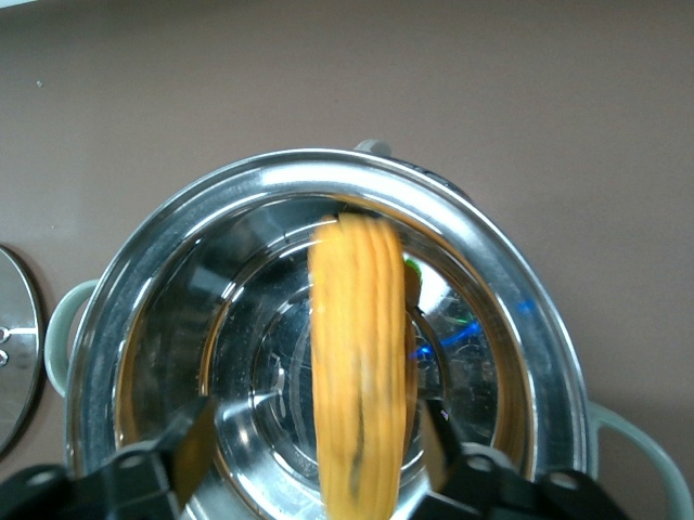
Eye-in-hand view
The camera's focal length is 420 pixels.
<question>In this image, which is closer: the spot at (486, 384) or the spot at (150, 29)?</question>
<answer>The spot at (486, 384) is the nearer one.</answer>
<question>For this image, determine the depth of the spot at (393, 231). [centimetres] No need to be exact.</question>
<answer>It's roughly 20cm from the lens.</answer>
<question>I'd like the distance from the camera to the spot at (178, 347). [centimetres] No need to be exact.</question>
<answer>24cm or so.</answer>
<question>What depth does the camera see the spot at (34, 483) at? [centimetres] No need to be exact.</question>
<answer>Depth: 10cm.</answer>
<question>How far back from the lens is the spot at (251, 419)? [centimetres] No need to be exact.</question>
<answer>The camera is 26cm from the spot at (251, 419).</answer>
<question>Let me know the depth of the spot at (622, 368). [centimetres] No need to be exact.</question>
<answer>Around 26cm.</answer>
